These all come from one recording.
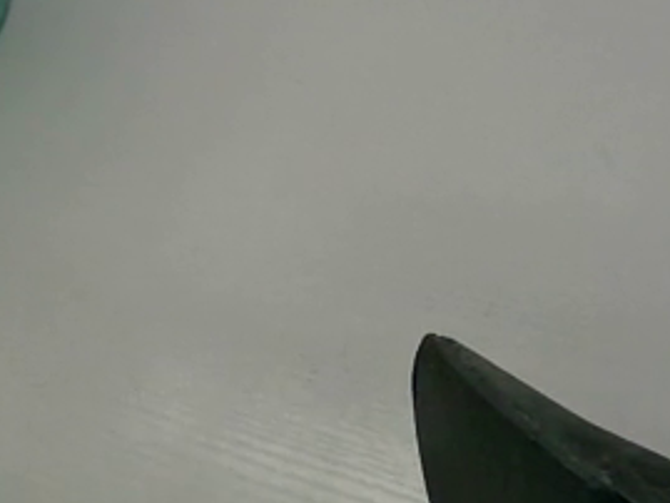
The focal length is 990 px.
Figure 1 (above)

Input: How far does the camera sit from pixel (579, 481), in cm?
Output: 9.5
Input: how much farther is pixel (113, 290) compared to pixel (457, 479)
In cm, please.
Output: 25.5
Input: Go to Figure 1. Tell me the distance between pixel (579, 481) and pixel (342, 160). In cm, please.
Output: 29.0
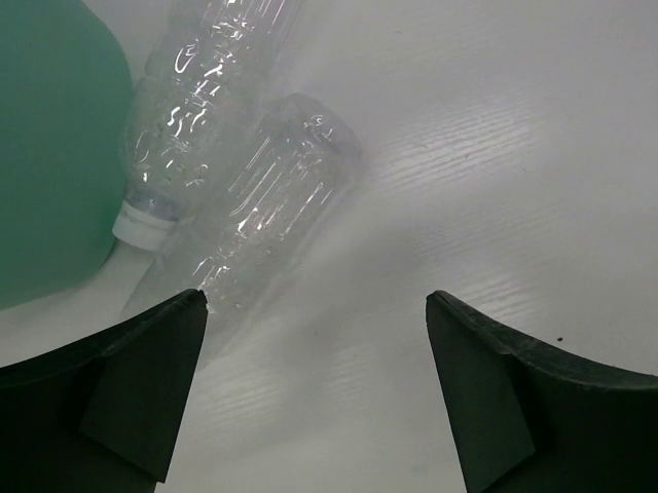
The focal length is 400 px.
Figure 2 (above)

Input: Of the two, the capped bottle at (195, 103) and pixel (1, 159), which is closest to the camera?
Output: pixel (1, 159)
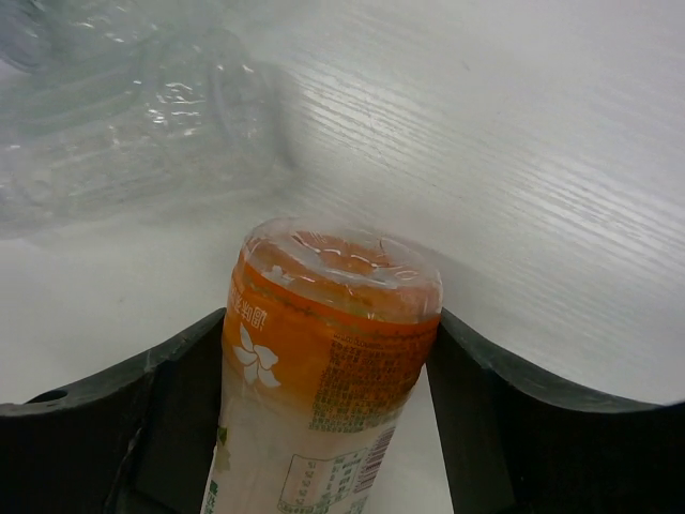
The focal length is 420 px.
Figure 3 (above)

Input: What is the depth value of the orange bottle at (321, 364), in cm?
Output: 10.5
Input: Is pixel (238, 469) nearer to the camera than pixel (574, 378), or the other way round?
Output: pixel (238, 469)
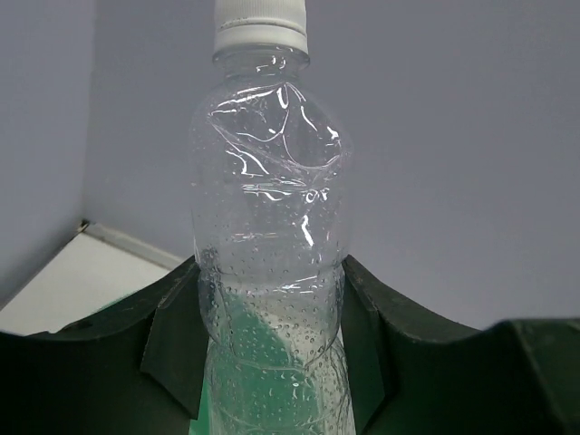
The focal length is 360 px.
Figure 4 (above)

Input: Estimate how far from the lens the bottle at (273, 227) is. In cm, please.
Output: 15.9
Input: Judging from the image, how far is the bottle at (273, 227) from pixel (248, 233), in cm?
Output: 1.1
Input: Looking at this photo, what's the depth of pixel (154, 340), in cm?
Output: 8.0
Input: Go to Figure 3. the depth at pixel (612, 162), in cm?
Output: 16.3
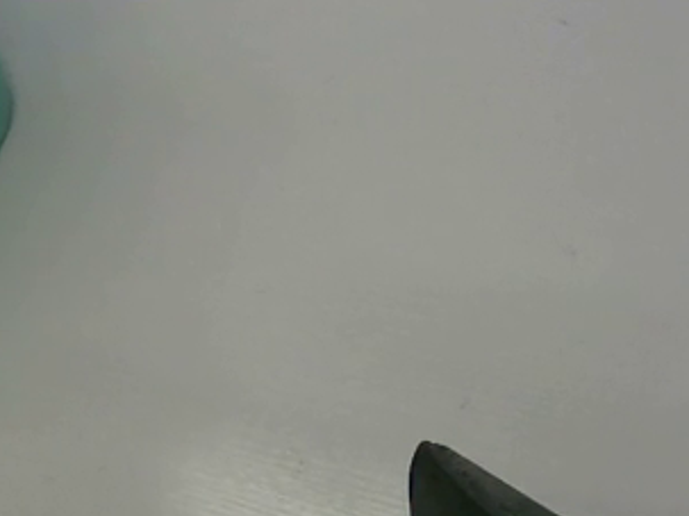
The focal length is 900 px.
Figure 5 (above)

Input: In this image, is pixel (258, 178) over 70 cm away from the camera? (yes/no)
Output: no
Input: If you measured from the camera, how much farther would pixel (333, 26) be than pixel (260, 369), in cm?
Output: 7.9
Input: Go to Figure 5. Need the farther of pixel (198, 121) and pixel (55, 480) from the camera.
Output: pixel (198, 121)
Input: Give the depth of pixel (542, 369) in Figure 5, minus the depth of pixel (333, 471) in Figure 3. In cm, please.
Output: 20.3
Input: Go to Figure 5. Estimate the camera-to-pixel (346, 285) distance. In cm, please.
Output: 36.2
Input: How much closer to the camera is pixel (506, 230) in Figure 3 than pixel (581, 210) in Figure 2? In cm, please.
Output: 9.9
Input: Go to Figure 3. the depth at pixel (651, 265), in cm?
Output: 16.6
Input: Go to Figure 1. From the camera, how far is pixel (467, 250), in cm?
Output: 34.7
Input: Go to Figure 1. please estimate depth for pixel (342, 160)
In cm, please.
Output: 37.9
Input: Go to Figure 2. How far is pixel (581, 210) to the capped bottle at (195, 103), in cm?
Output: 26.1
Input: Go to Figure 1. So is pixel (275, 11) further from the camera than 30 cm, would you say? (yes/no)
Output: yes
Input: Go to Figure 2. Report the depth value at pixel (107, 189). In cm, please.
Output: 22.5
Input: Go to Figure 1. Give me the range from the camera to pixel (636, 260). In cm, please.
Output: 32.6
